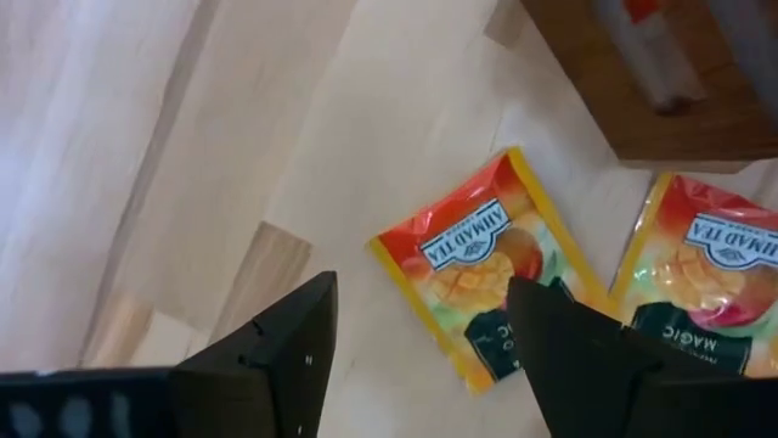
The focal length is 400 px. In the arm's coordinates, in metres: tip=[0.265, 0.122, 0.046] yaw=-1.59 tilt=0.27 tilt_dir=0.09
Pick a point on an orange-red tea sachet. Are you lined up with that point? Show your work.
Orange-red tea sachet: at (483, 264)
Going straight down, the gripper lands at: (422, 265)
Error right in the picture ≈ 0.023 m
Error up in the picture ≈ -0.001 m
Picture right, in the arm's axes = (cos(yaw), sin(yaw)) = (cos(-1.59), sin(-1.59)) = (-0.019, -1.000)
Picture up, in the arm's axes = (-sin(yaw), cos(yaw)) = (1.000, -0.019)
Move = error right × picture right + error up × picture up = 0.023 × (-0.019, -1.000) + (-0.001) × (1.000, -0.019) = (-0.001, -0.023) m
Target = tip + move = (0.265, 0.122) + (-0.001, -0.023) = (0.264, 0.099) m
Length of the move = √((-0.001)² + (-0.023)²) = 0.023 m
Lined up (within 0.02 m)? 0.023 ≥ 0.02, so no
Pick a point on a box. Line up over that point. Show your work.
Box: at (643, 84)
Going straight down, the gripper lands at: (422, 265)
Error right in the picture ≈ 0.061 m
Error up in the picture ≈ 0.057 m
Picture right, in the arm's axes = (cos(yaw), sin(yaw)) = (cos(-1.59), sin(-1.59)) = (-0.019, -1.000)
Picture up, in the arm's axes = (-sin(yaw), cos(yaw)) = (1.000, -0.019)
Move = error right × picture right + error up × picture up = 0.061 × (-0.019, -1.000) + 0.057 × (1.000, -0.019) = (0.056, -0.062) m
Target = tip + move = (0.265, 0.122) + (0.056, -0.062) = (0.321, 0.060) m
Length of the move = √(0.056² + (-0.062)²) = 0.084 m
Lined up to begin with (within 0.02 m)? 0.084 ≥ 0.02, so no
